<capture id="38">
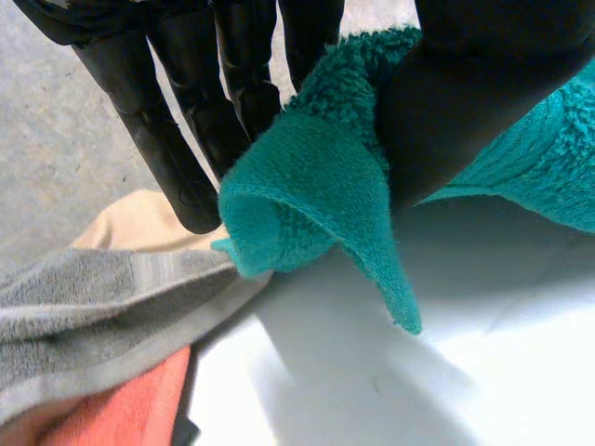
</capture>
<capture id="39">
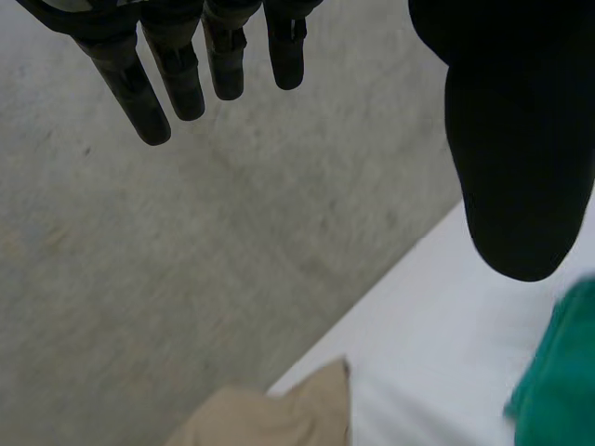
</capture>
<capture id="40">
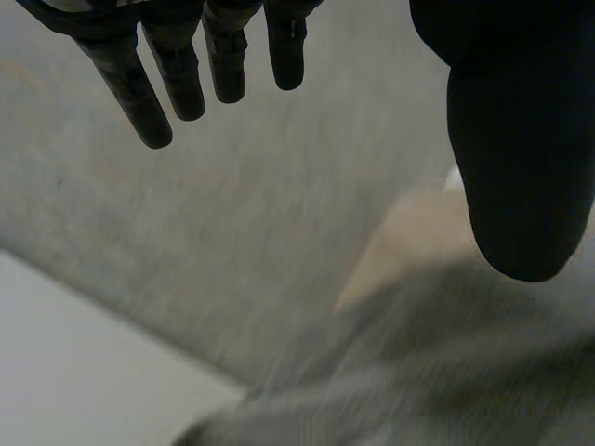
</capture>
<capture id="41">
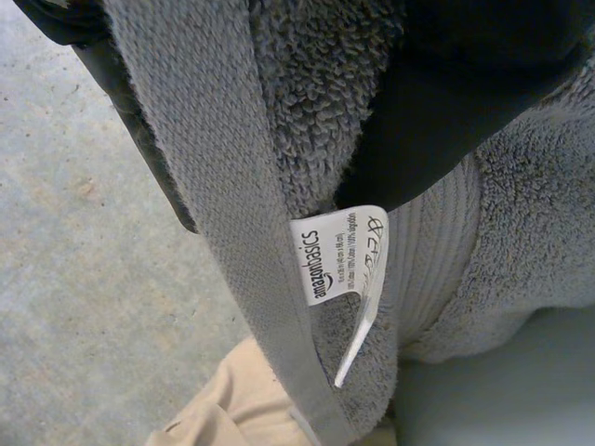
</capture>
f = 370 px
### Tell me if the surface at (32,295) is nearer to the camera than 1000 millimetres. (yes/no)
Yes.

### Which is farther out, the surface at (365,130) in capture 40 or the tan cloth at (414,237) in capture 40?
The surface at (365,130) in capture 40.

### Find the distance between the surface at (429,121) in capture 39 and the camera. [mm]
748 millimetres.

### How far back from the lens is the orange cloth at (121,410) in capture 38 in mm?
217 millimetres.

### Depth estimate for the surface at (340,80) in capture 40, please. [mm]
536 millimetres.

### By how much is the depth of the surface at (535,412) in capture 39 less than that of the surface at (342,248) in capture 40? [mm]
349 millimetres.

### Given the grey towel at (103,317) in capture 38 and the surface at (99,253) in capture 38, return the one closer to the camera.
The grey towel at (103,317) in capture 38.

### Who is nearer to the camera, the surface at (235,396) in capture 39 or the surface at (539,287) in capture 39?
The surface at (539,287) in capture 39.

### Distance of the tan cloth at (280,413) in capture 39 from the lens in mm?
424 millimetres.

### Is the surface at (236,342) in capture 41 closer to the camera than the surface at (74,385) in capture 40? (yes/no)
No.

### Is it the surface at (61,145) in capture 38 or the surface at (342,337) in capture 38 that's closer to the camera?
The surface at (342,337) in capture 38.

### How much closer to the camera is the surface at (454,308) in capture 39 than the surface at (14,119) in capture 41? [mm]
113 millimetres.

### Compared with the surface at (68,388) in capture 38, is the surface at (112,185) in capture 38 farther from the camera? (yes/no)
Yes.

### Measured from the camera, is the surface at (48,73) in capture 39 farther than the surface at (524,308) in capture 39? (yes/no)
Yes.

